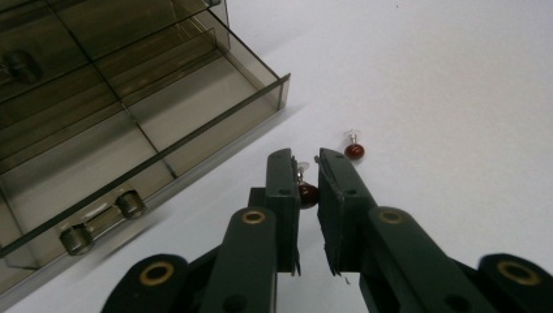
| closest to lens, the small dark-red bulb located at (307, 193) or the point at (223, 176) | the small dark-red bulb located at (307, 193) |
| the point at (355, 41) farther than the point at (420, 192) by | 2.1 inches |
| nearest to cam (the point at (328, 61)|the point at (260, 183)) | the point at (260, 183) |
| the point at (480, 239) z distance from camera | 5.9 inches |
| the point at (118, 260) depth estimate | 5.3 inches |
| distance the point at (118, 260) to the point at (355, 41) | 8.2 inches |
